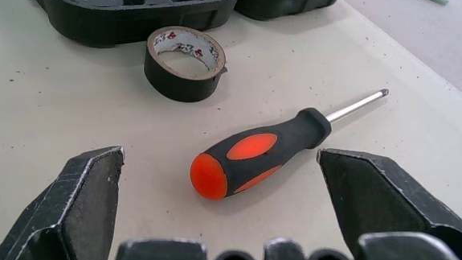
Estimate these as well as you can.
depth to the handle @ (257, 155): 0.15 m.
